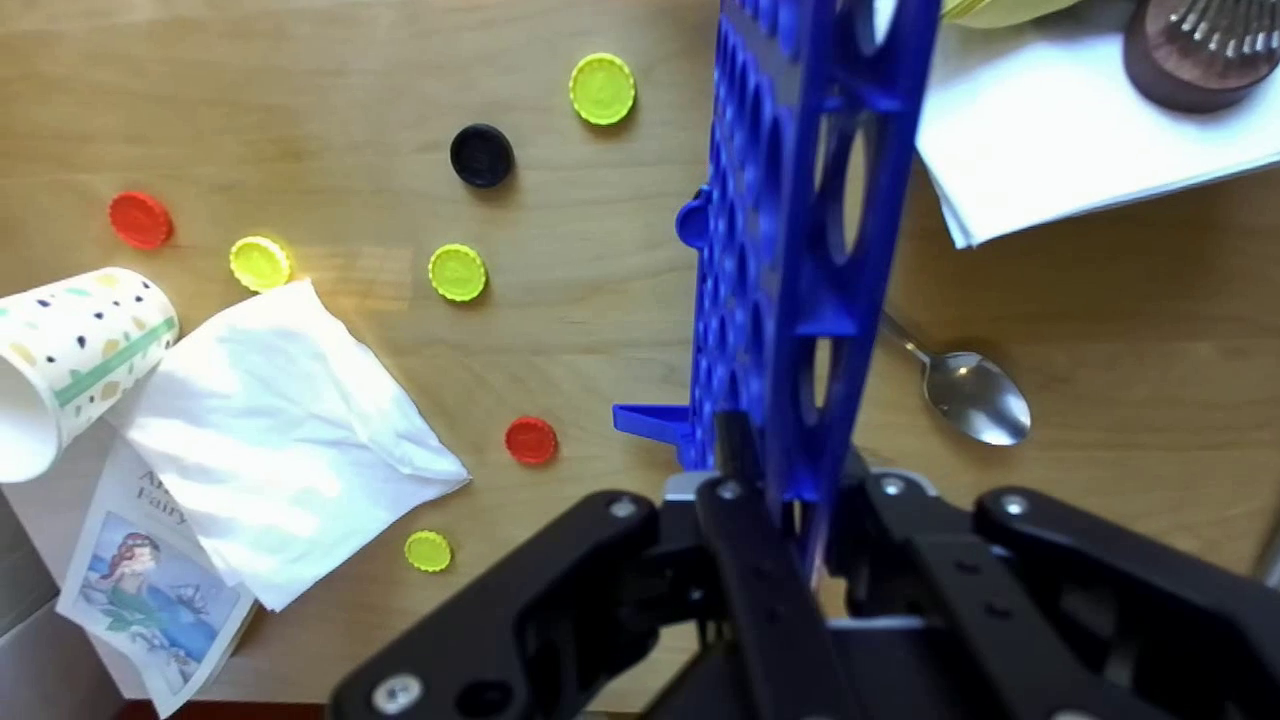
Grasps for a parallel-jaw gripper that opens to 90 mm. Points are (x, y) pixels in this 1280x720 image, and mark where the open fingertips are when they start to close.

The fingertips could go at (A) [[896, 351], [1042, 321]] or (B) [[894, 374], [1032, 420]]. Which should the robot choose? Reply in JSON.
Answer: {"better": "B", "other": "slips"}

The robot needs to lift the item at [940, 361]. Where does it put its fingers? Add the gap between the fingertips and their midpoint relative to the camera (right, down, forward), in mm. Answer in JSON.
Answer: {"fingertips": [[931, 424], [1006, 346]], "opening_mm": 60, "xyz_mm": [180, 12, 409]}

